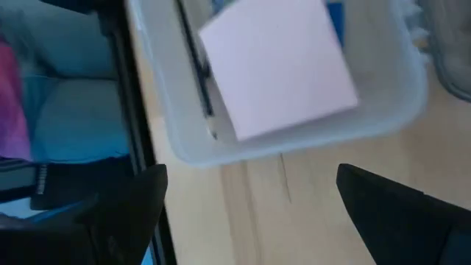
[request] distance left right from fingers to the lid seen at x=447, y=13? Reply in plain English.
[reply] The horizontal offset in the image from the tool tip to the lid seen at x=447, y=13 is 8.4 centimeters right.
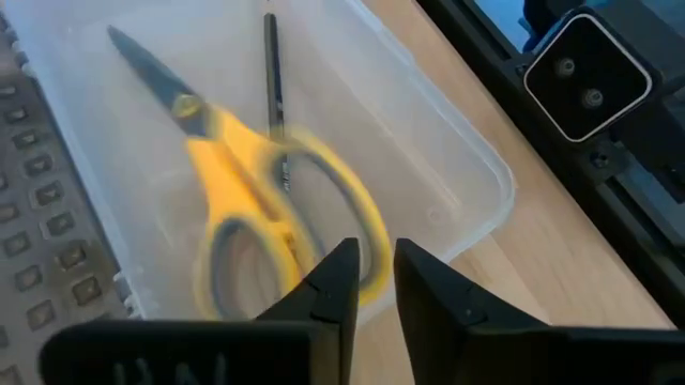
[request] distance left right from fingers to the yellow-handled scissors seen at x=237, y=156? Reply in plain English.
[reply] The horizontal offset in the image from the tool tip to the yellow-handled scissors seen at x=237, y=156 is 5.3 centimeters left.
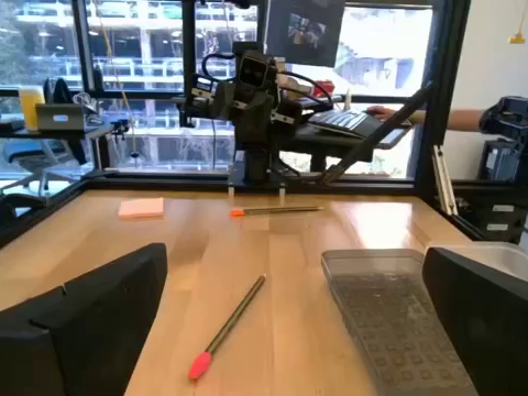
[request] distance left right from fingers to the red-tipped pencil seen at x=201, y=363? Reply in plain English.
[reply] The horizontal offset in the image from the tool tip to the red-tipped pencil seen at x=201, y=363 is 6.5 centimeters left.
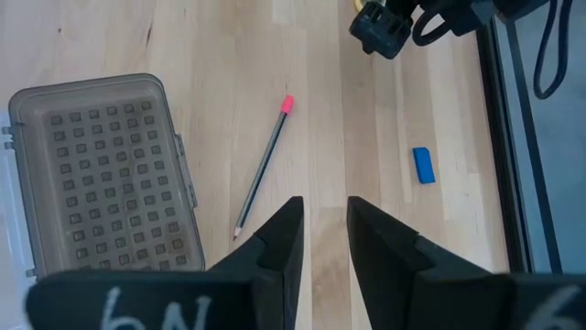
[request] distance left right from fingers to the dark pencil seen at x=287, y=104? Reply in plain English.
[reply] The horizontal offset in the image from the tool tip to the dark pencil seen at x=287, y=104 is 1.5 centimeters left.
